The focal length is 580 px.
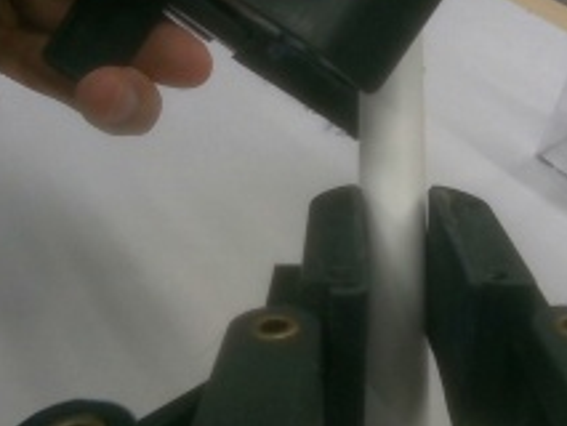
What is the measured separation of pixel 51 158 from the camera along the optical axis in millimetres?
292

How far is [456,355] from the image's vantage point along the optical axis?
77 mm

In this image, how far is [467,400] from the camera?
0.074 meters

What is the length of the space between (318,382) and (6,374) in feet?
0.604

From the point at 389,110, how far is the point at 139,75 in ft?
0.265

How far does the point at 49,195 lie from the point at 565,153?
263mm

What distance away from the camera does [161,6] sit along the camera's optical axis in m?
0.149

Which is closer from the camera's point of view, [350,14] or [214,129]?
[350,14]

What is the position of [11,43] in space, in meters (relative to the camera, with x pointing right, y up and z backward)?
(-0.074, 0.047, -0.166)

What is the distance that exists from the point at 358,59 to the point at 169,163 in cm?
22.8

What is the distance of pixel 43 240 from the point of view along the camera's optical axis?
0.837ft

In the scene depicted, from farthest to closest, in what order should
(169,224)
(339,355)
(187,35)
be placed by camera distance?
(169,224) → (187,35) → (339,355)

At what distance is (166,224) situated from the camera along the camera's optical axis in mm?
266

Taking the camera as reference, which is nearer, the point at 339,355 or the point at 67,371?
the point at 339,355

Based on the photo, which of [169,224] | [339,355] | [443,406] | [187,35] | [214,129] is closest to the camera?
[339,355]

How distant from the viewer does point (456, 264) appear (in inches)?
3.00

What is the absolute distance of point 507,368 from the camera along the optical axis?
0.238ft

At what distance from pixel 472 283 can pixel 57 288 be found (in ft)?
0.664

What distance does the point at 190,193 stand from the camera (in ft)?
0.921

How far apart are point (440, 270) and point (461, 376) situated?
0.053 ft

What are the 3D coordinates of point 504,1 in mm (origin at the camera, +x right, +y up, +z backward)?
(191, 183, -477)

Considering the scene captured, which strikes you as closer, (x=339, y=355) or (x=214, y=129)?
(x=339, y=355)

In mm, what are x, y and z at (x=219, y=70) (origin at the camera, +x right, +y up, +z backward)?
(-39, 89, -361)
